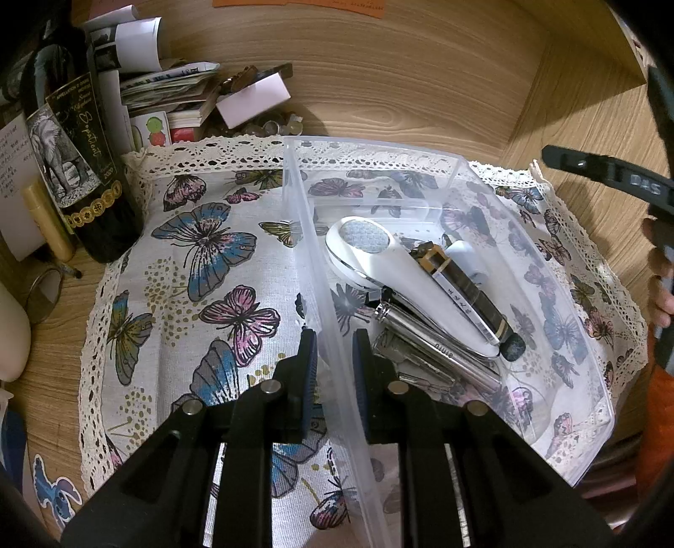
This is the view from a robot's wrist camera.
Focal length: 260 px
### Can you tell how far the black-and-gold lighter at (464, 291) is from the camera? I need it in cm. A rough figure will do. Number only.
15

### Can you tell how far the surface at (226, 99) is from the camera? I need it in cm. A rough figure will do. Number only.
20

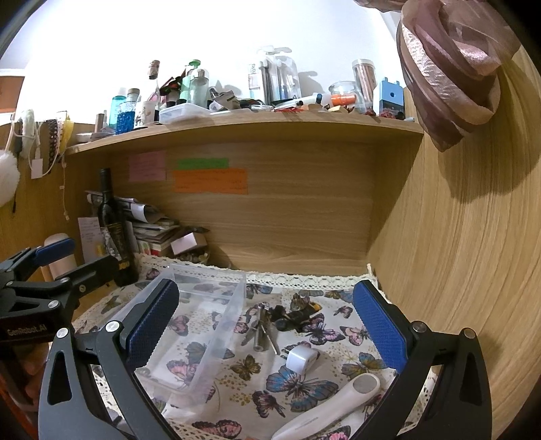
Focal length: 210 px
### Can you tell how far the bin at (200, 325) is from the camera? I need it in cm. A rough figure will do. Number only.
33

### Can you tell how far the tablecloth at (304, 379) is from the camera? I need it in cm. A rough figure will do. Number only.
23

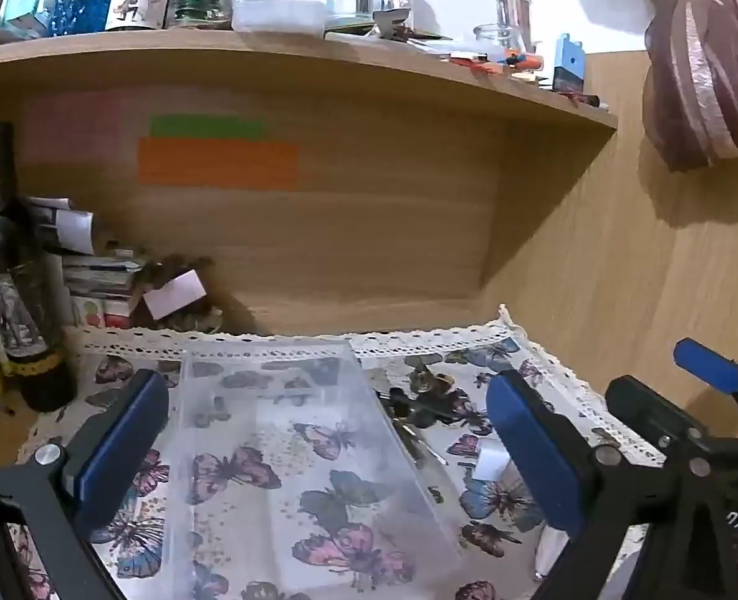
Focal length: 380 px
### Can you tell how far the surface at (123, 429) is from the camera? I need it in cm. A rough figure will do. Number only.
7

### Can you tell how far the surface at (517, 212) is from the camera? I need it in cm. A rough figure will do. Number only.
53

